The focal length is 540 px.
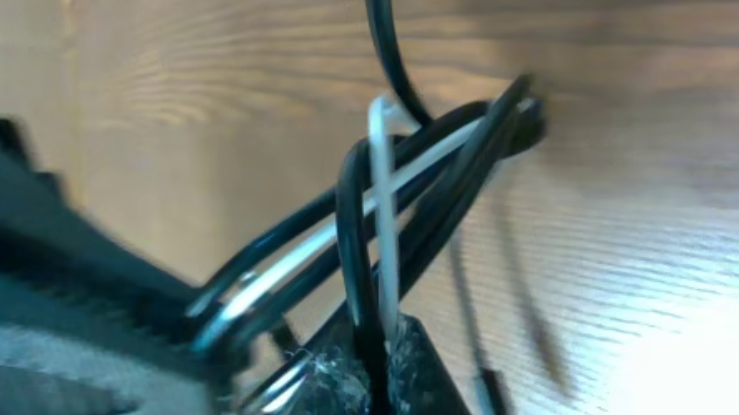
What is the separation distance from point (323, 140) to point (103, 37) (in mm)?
513

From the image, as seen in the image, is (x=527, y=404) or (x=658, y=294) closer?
(x=658, y=294)

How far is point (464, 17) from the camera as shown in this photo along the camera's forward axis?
254 millimetres

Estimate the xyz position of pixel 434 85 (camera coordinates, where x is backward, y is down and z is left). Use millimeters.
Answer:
(-274, -63, -33)

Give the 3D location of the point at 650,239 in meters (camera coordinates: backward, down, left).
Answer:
(-0.201, 0.012, -0.105)

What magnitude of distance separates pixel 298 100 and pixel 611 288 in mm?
236

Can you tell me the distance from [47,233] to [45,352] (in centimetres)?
3.0

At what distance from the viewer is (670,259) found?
0.20 m

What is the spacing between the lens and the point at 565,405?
237 millimetres

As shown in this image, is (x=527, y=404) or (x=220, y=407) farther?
(x=527, y=404)

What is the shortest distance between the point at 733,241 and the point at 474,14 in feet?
0.47

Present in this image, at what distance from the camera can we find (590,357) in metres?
0.23

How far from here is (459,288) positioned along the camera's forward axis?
0.28m

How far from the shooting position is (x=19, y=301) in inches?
3.76

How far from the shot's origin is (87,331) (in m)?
0.09

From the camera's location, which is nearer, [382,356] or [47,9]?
[382,356]

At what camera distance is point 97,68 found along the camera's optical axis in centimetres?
73.8

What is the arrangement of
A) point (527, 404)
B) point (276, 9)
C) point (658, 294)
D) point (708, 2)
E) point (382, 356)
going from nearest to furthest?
point (382, 356) → point (708, 2) → point (658, 294) → point (527, 404) → point (276, 9)

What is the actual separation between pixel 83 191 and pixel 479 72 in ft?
2.59

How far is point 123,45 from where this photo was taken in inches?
25.25

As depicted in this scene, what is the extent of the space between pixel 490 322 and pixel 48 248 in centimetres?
20.3

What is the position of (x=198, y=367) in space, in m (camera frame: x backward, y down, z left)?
(-0.099, 0.029, 0.031)

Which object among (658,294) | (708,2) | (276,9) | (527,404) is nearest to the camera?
(708,2)
